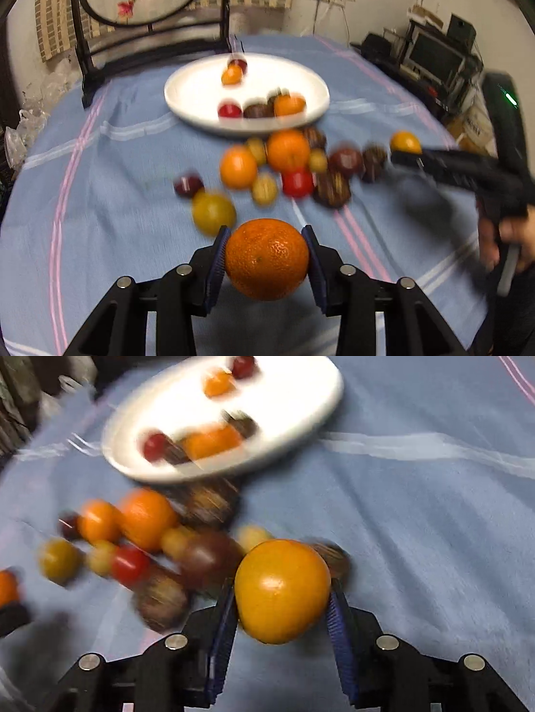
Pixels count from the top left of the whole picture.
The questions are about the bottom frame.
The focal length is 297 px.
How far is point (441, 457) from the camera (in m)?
0.212
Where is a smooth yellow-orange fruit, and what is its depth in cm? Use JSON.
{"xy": [282, 589], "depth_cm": 9.8}
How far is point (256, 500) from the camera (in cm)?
22.1
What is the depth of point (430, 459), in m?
0.215
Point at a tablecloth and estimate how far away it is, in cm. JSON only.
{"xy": [473, 521], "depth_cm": 17.3}
